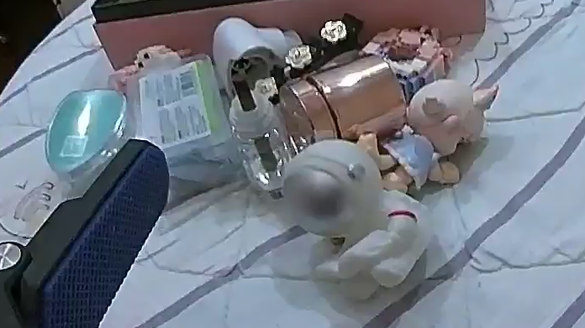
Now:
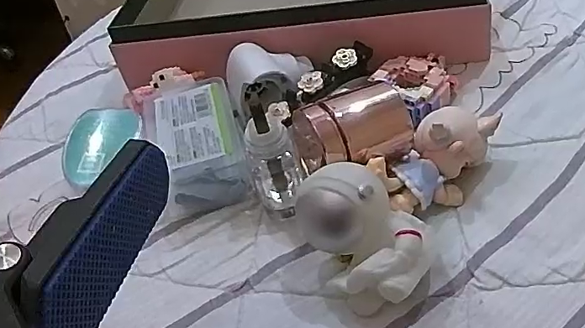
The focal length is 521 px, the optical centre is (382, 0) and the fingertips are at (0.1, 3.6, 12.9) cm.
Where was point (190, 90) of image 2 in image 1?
[175, 68]
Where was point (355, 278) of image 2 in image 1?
[347, 262]
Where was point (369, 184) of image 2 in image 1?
[360, 162]
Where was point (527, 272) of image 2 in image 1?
[527, 252]
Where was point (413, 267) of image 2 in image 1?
[408, 249]
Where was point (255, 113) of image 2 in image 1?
[240, 90]
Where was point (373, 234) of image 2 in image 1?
[365, 215]
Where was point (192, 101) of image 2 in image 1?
[177, 80]
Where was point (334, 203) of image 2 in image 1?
[324, 184]
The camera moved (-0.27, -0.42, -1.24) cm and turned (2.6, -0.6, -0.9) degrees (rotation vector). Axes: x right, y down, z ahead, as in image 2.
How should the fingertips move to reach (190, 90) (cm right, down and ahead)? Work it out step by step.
Same point in image 1: (175, 68)
Lens distortion: too large to triangulate
Depth by eye ≈ 32.3 cm
Right of the camera ≈ -12.6 cm
Down from the camera ≈ 5.9 cm
Offset = (right, down, depth) - fingertips = (-12.6, 5.9, 32.3) - (0.1, 3.6, 12.9) = (-12.7, 2.3, 19.4) cm
Between the fingers? no
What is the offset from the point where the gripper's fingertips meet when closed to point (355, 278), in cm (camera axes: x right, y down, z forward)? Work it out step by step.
Same point in image 1: (347, 262)
Lens distortion: too large to triangulate
Depth by eye ≈ 19.9 cm
Right of the camera ≈ -1.2 cm
Down from the camera ≈ 11.9 cm
Offset = (right, down, depth) - fingertips = (-1.2, 11.9, 19.9) - (0.1, 3.6, 12.9) = (-1.3, 8.3, 7.0) cm
Between the fingers? no
